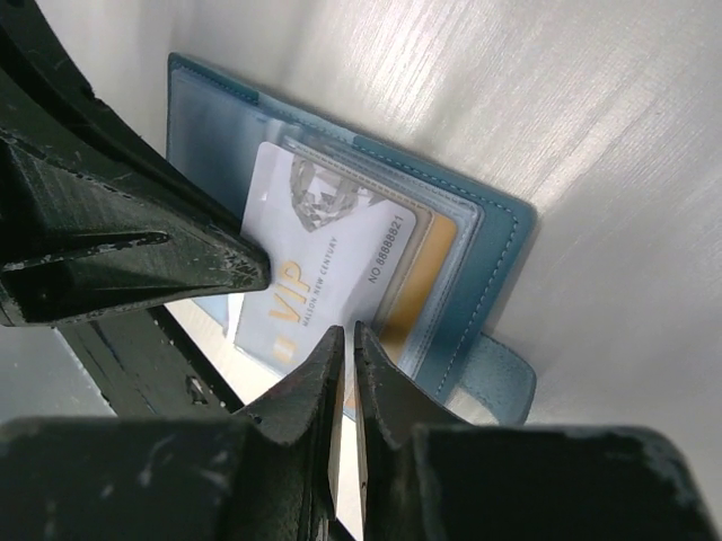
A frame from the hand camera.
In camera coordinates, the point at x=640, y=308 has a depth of 0.105 meters.
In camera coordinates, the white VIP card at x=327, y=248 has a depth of 0.143 meters.
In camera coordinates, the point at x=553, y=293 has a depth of 0.116 meters.
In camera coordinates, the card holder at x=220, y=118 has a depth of 0.165 meters.
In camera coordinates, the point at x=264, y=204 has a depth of 0.151 meters.
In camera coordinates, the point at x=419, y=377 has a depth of 0.144 meters.
